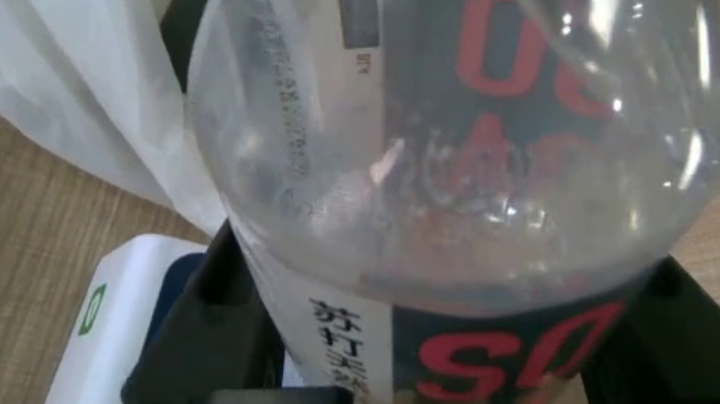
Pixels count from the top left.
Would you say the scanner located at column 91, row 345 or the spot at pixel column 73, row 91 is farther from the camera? The spot at pixel column 73, row 91
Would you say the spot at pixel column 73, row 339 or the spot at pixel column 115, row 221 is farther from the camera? The spot at pixel column 115, row 221
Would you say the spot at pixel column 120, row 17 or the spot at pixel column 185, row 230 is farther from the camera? The spot at pixel column 185, row 230
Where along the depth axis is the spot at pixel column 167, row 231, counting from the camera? Approximately 22.4 cm
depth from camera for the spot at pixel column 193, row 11 Approximately 20.6 cm
